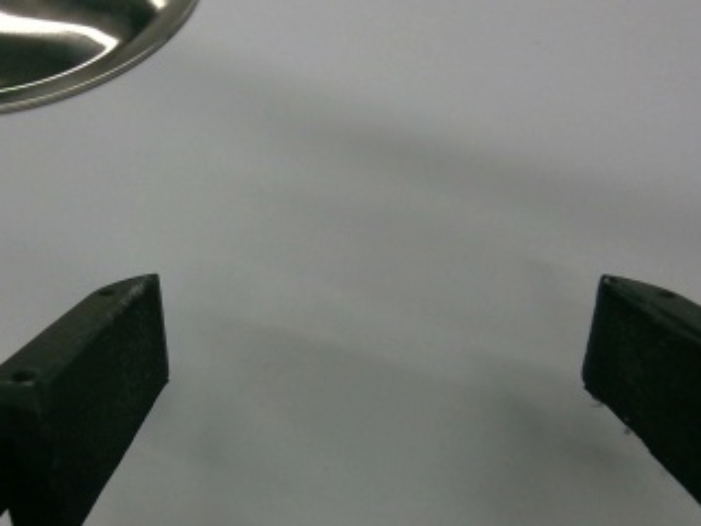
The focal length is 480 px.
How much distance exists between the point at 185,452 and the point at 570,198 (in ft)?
0.40

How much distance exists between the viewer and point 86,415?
0.203 ft

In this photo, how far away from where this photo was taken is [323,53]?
0.546 feet

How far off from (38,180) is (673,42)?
0.22m

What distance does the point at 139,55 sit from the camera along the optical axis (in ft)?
0.53

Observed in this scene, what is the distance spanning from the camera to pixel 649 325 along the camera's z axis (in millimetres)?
76

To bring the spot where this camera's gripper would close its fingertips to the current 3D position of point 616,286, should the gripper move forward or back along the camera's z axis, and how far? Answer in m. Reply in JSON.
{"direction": "back", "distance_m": 0.029}

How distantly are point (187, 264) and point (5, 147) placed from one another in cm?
7.5

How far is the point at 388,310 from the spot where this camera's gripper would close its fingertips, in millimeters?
10

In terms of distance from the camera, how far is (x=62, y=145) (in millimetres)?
144

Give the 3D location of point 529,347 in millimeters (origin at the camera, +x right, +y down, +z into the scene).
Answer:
(43, 21, 118)

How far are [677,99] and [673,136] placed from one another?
0.059 feet

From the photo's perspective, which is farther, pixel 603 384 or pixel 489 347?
pixel 489 347

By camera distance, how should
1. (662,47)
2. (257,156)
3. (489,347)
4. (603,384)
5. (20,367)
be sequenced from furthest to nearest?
(662,47) → (257,156) → (489,347) → (603,384) → (20,367)

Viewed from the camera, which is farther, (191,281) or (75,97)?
(75,97)

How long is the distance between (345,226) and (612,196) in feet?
0.26

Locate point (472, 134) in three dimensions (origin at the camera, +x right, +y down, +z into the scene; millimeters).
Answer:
(38, -40, 150)

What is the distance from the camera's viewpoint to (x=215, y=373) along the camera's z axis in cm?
11.1

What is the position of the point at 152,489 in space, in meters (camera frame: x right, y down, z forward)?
(-0.042, 0.048, 0.099)

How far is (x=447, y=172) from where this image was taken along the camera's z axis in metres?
0.14

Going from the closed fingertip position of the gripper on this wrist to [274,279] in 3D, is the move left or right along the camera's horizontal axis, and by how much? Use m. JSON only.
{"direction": "left", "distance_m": 0.024}

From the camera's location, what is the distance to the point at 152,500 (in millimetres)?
98

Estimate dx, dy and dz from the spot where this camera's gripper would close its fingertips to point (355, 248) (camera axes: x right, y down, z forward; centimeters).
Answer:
(-0.3, -1.2, 1.7)

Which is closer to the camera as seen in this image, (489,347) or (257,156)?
(489,347)

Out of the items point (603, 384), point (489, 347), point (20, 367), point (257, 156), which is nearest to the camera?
point (20, 367)

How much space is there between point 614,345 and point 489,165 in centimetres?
7.4

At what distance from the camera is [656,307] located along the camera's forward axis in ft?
0.25
